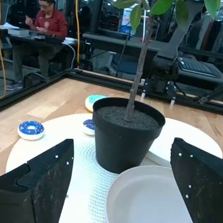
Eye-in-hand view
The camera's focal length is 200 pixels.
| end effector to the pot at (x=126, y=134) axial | 16.6 centimeters |
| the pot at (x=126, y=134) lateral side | right |
